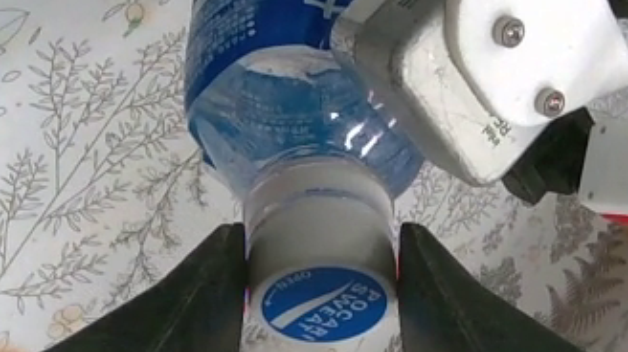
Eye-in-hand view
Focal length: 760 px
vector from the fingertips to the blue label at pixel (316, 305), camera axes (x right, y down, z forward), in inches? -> (0.0, 0.4, -0.4)
